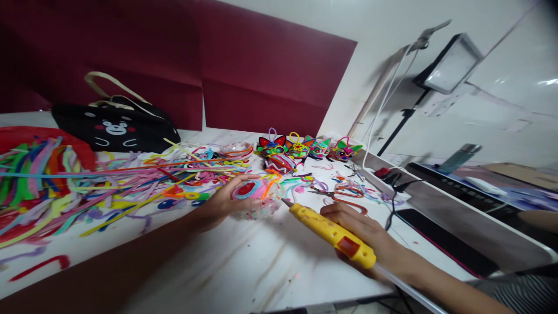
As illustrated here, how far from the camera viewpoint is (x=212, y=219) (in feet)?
0.67

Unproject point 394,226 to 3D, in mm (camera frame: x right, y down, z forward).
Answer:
(258, 208, 316)

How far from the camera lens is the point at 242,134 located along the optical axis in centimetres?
59.6

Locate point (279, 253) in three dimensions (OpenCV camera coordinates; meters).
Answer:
(-0.007, 0.212, 0.230)

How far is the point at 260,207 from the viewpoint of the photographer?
0.22m

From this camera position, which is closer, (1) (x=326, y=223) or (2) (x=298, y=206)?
(1) (x=326, y=223)

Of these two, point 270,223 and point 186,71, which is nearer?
point 270,223

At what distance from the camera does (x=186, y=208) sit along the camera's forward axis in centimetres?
28.1

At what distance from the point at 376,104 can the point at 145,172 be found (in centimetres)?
87.2

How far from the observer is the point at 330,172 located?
519 mm

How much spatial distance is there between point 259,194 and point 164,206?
203 millimetres

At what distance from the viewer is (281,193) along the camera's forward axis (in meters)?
0.24

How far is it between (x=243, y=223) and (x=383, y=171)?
0.48 meters

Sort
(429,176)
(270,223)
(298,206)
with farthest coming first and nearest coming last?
1. (429,176)
2. (270,223)
3. (298,206)

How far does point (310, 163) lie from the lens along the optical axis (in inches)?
22.10

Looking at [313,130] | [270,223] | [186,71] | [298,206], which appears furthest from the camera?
[313,130]

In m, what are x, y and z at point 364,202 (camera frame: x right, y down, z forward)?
(0.224, 0.162, 0.379)

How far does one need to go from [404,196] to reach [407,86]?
543mm

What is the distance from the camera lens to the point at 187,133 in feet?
1.87

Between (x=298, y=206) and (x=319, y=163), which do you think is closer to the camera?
(x=298, y=206)

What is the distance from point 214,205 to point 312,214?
0.473 ft

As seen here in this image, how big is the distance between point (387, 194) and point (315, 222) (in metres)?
0.38

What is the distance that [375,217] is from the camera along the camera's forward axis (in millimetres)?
336
